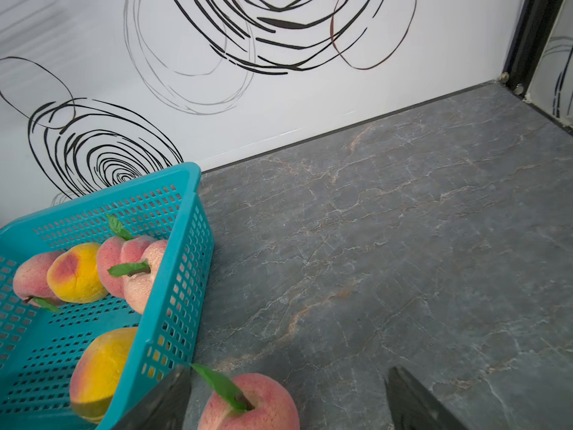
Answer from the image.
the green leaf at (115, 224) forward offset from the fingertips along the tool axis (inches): 8.1
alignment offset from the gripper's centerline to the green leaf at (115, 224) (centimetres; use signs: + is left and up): (22.4, -6.1)
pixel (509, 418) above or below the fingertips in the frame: below
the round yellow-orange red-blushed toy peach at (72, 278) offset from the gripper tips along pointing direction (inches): 6.9
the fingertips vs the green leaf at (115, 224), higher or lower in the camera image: lower
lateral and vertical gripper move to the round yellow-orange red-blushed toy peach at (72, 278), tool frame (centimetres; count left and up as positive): (27.8, -11.8)
